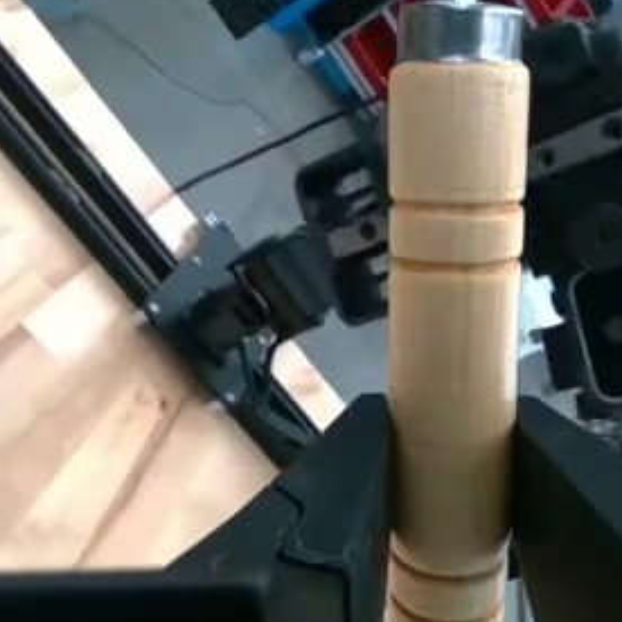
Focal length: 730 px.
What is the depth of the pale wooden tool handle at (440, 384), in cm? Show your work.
Physical size ≈ 1.6 cm
Edges: (392, 383), (515, 387)
Size in the image = √((515 - 392)² + (387 - 383)²) = 123 px
Distance = focal length × physical size / size in the image = 730 × 1.6 / 123 = 9.5 cm
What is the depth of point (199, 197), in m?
2.627
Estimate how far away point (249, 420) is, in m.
0.702
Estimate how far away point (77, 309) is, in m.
0.591
